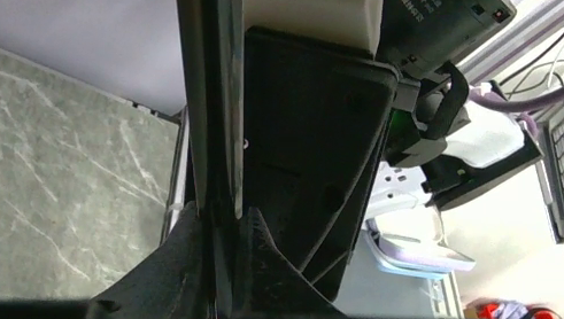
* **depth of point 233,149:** 0.106 metres
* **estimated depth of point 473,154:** 0.471 metres
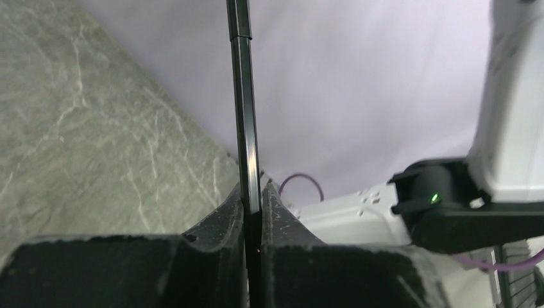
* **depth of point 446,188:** 0.283 metres
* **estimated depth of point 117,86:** 0.557 metres
